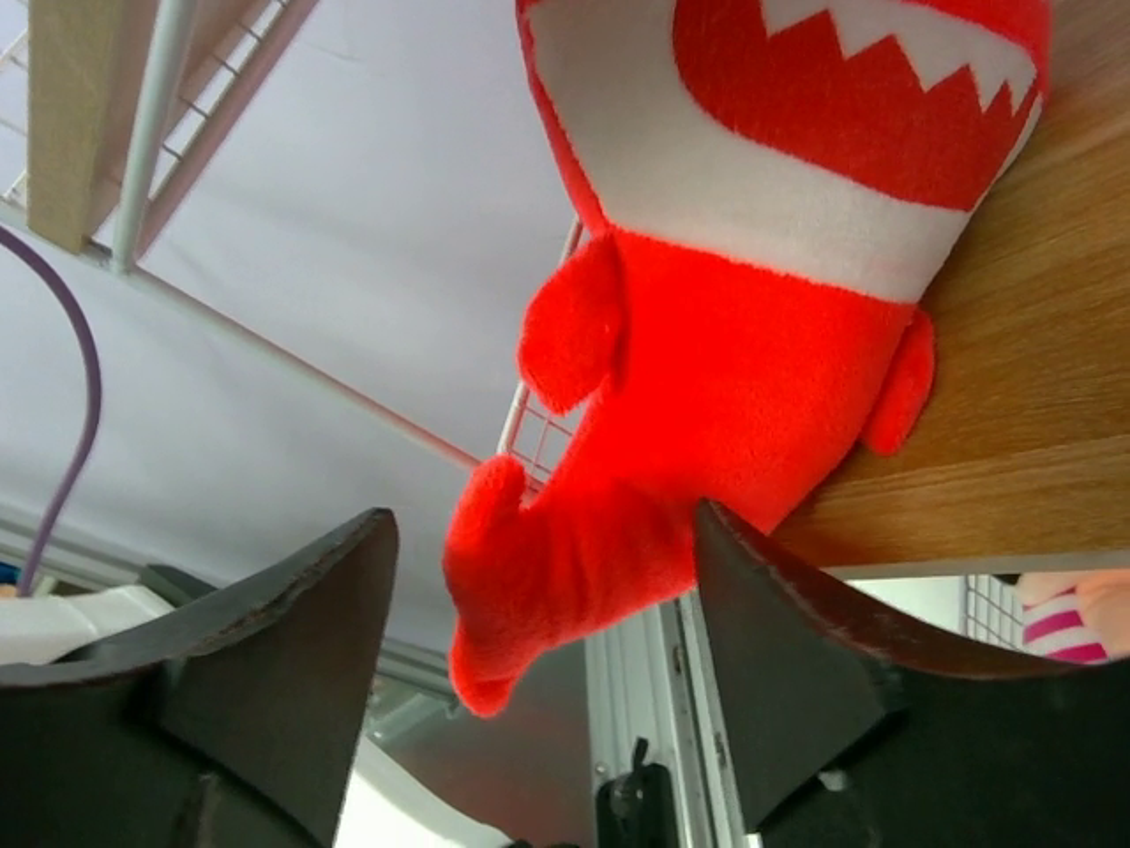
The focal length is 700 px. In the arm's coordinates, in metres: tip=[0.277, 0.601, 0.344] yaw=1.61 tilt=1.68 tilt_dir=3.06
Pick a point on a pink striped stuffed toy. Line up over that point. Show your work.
Pink striped stuffed toy: pixel (1077, 610)
Where the gripper would land: (544, 519)
Gap right in the picture ≈ 0.056 m
Gap up in the picture ≈ 0.039 m (as if seen from straight overhead; perspective puts the point's pixel below the landing spot)
Picture right, in the arm's axes = (cos(yaw), sin(yaw)) = (cos(1.61), sin(1.61)) = (-0.039, 0.999)
Picture up, in the arm's axes = (-sin(yaw), cos(yaw)) = (-0.999, -0.039)
Move = gap right × picture right + gap up × picture up = 0.056 × (-0.039, 0.999) + 0.039 × (-0.999, -0.039) = (-0.041, 0.054) m
Target = tip + move = (0.277, 0.601) + (-0.041, 0.054) = (0.236, 0.655) m
Length of the move = √((-0.041)² + 0.054²) = 0.068 m
Lined up already (within 0.02 m)? 0.068 ≥ 0.02, so no
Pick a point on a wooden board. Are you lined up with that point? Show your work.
Wooden board: pixel (1014, 463)
Where the gripper would land: (544, 519)
Gap right in the picture ≈ 0.076 m
Gap up in the picture ≈ -0.002 m
Picture right, in the arm's axes = (cos(yaw), sin(yaw)) = (cos(1.61), sin(1.61)) = (-0.039, 0.999)
Picture up, in the arm's axes = (-sin(yaw), cos(yaw)) = (-0.999, -0.039)
Move = gap right × picture right + gap up × picture up = 0.076 × (-0.039, 0.999) + (-0.002) × (-0.999, -0.039) = (-0.001, 0.076) m
Target = tip + move = (0.277, 0.601) + (-0.001, 0.076) = (0.276, 0.677) m
Length of the move = √((-0.001)² + 0.076²) = 0.076 m
Lined up (within 0.02 m)? 0.076 ≥ 0.02, so no
